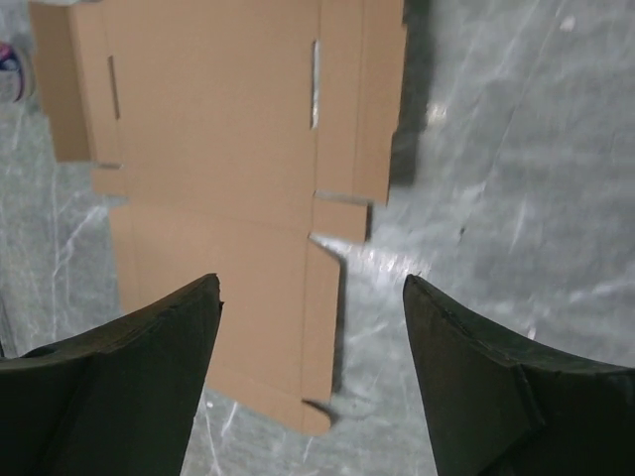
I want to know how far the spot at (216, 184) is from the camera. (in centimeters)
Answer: 29.6 centimeters
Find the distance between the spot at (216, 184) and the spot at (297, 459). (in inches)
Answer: 9.3 inches
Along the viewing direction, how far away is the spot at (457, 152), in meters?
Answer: 0.206 meters
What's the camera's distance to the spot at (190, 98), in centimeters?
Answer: 28.9 centimeters
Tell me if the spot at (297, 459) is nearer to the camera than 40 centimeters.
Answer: yep
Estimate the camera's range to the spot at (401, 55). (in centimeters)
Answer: 20.6 centimeters
